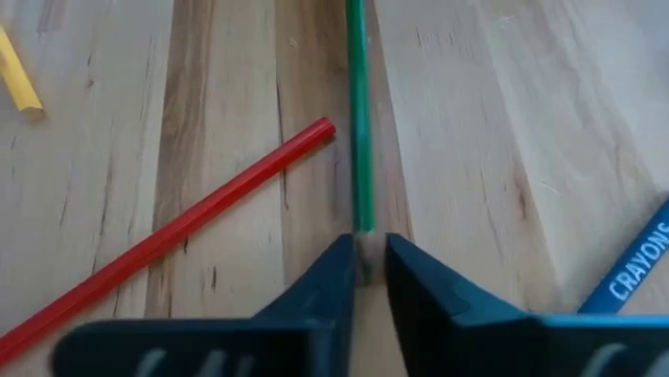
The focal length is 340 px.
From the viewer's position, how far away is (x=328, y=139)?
0.125 m

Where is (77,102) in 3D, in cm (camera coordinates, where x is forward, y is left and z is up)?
(13.0, 10.2, 3.4)

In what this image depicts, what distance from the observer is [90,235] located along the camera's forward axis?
0.113 metres

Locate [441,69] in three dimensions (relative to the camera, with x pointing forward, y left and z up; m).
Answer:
(0.135, -0.040, 0.048)

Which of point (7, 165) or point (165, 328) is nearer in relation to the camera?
point (165, 328)

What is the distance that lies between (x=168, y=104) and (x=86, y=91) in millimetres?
34

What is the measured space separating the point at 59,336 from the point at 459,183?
0.137 m

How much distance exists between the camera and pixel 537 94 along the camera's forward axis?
131 mm

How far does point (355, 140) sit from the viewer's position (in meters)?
0.119

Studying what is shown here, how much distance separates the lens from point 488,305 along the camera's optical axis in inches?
2.45

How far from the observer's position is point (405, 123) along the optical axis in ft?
0.416

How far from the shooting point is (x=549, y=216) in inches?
4.53

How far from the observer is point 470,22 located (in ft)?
0.467

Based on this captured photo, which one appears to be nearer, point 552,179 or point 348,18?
point 552,179

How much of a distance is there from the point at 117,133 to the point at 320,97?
0.077m

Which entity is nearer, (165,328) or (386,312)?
(165,328)

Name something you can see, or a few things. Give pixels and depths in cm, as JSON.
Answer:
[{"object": "blue crayon", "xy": [632, 267], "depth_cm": 10.2}]
